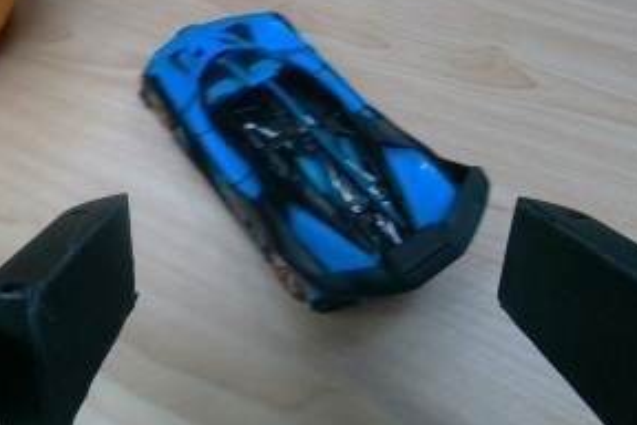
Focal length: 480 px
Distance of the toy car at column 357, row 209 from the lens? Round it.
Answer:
15 centimeters.
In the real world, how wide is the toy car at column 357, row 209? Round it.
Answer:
6 centimeters.
